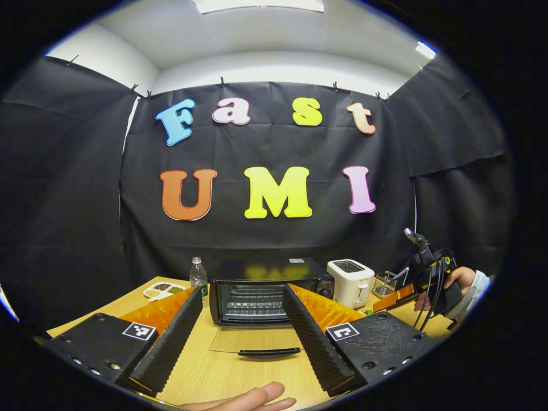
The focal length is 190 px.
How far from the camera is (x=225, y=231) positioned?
888mm

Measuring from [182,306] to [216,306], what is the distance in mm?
403

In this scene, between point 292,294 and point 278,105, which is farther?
point 278,105

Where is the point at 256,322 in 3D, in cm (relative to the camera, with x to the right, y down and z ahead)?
(-3.8, 39.3, 43.5)

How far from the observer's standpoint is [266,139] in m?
0.990

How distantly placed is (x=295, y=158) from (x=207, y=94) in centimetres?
79.5

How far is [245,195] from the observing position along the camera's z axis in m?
0.934

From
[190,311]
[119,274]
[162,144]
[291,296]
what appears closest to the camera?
[190,311]

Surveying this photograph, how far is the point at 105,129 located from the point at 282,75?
4.351ft

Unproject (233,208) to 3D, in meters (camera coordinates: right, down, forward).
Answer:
(-0.204, 0.018, 0.914)

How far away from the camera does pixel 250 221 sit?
3.008 feet

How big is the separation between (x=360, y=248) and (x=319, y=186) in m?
0.457

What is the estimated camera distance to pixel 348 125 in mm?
1014

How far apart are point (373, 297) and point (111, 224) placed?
1.310 metres

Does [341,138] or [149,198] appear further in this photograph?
[341,138]

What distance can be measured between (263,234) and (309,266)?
0.399 m

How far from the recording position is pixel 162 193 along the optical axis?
85.9 cm

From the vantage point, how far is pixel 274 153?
0.988m

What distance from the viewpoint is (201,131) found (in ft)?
3.077

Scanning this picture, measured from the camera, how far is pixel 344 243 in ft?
3.022

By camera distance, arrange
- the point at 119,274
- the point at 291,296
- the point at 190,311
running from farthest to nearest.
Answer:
the point at 119,274, the point at 291,296, the point at 190,311

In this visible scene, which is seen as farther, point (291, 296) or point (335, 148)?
point (335, 148)

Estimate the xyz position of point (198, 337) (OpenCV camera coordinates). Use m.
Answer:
(-0.192, 0.423, 0.348)
